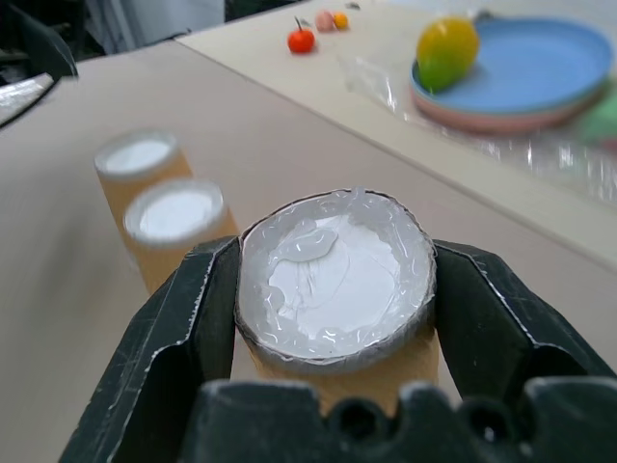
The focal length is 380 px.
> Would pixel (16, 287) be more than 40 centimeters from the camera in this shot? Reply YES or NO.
NO.
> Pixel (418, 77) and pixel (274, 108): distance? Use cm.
17.4 centimeters.
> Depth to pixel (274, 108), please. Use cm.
47.2 centimeters.
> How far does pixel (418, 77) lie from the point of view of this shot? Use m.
0.442 meters.
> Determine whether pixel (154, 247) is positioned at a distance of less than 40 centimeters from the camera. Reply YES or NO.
YES.
